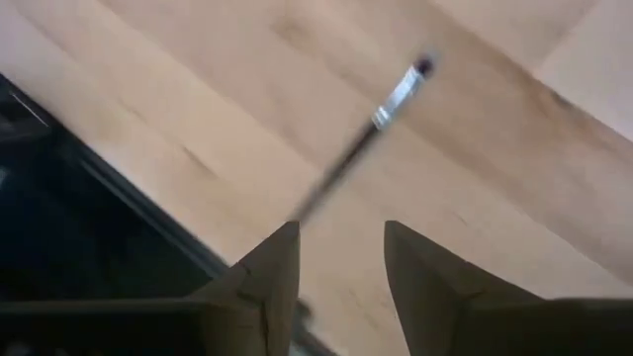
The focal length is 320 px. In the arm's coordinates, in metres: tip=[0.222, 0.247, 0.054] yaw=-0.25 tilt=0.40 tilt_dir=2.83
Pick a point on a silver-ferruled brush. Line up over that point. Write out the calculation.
Silver-ferruled brush: pixel (361, 139)
Where the gripper would land: (385, 174)
Gap right in the image ≈ -0.015 m
Gap up in the image ≈ 0.018 m
Image right, in the arm's axes = (cos(yaw), sin(yaw)) = (cos(-0.25), sin(-0.25)) = (0.969, -0.247)
Image up, in the arm's axes = (-sin(yaw), cos(yaw)) = (0.247, 0.969)
Move = gap right × image right + gap up × image up = -0.015 × (0.969, -0.247) + 0.018 × (0.247, 0.969) = (-0.010, 0.021) m
New position = tip + move = (0.222, 0.247) + (-0.010, 0.021) = (0.212, 0.268) m
Length of the move = √((-0.010)² + 0.021²) = 0.023 m
Lined up already (within 0.02 m)? 0.023 ≥ 0.02, so no
